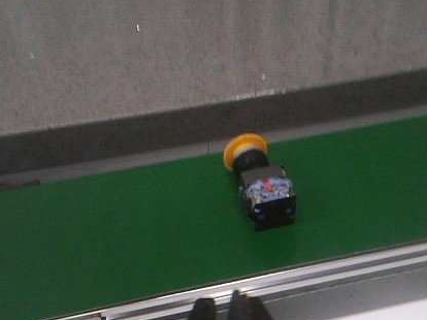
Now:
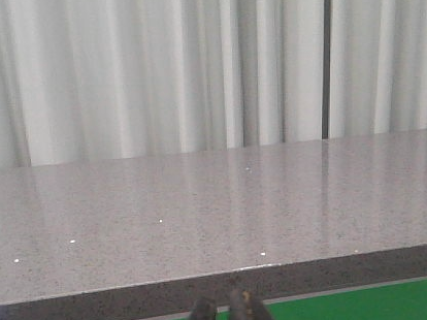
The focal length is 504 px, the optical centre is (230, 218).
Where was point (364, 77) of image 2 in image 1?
out of view
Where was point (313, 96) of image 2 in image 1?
out of view
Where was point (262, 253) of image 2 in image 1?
[262, 75]
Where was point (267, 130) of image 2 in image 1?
out of view
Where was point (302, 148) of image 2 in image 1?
out of view
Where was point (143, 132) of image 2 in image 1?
out of view
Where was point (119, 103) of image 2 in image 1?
out of view
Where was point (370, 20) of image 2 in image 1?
out of view
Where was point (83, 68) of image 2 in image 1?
out of view
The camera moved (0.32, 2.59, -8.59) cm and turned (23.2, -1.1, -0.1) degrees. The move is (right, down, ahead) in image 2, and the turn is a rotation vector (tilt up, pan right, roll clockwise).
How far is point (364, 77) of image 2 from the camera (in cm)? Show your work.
Match in image 1: out of view, so can't triangulate
Estimated depth ≈ 122.1 cm
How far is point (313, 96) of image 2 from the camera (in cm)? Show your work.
Match in image 1: out of view, so can't triangulate
Estimated depth ≈ 119.8 cm
